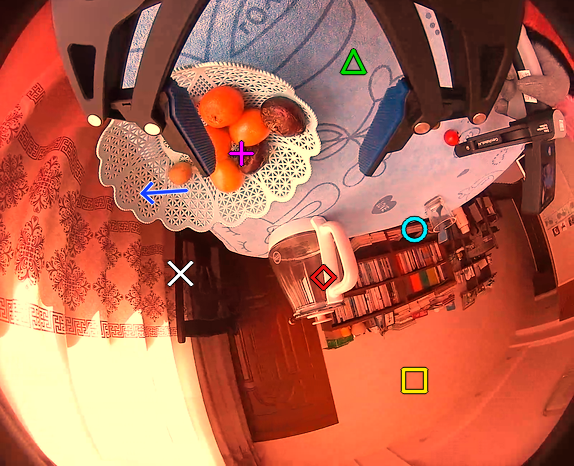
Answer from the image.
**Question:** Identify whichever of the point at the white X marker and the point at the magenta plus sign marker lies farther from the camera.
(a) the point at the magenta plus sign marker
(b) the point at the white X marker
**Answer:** b

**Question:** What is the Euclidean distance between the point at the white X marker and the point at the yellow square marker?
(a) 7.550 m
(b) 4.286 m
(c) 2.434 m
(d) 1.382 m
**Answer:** c

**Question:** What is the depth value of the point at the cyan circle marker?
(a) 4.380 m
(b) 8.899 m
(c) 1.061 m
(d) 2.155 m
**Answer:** d

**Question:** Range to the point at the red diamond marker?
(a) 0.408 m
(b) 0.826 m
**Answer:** a

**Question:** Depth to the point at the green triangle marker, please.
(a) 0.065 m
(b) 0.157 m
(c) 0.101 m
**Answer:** b

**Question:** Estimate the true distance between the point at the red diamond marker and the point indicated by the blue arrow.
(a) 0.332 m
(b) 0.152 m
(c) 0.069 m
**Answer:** a

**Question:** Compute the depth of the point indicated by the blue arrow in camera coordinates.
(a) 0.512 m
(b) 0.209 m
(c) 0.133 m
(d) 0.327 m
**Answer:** b

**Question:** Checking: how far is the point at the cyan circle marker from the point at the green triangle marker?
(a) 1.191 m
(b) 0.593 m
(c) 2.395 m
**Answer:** c

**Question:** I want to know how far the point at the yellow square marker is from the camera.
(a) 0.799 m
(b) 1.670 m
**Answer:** b

